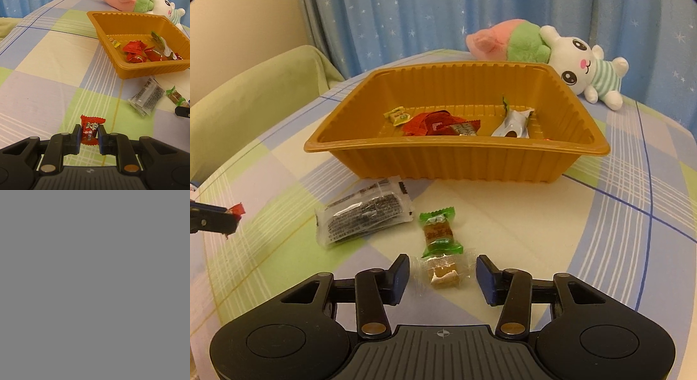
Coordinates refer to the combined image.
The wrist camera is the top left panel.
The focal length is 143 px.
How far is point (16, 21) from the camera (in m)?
0.770
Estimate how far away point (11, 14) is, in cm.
88.4
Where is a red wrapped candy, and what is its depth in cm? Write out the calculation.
Position in the image: (91, 131)
Edges: (89, 145), (93, 116)
Size in pixels = √((93 - 89)² + (145 - 116)²) = 29 px
True size ≈ 3.3 cm
Distance = focal length × true size / size in pixels = 143 × 3.3 / 29 = 16.3 cm
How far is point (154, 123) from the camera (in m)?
0.231
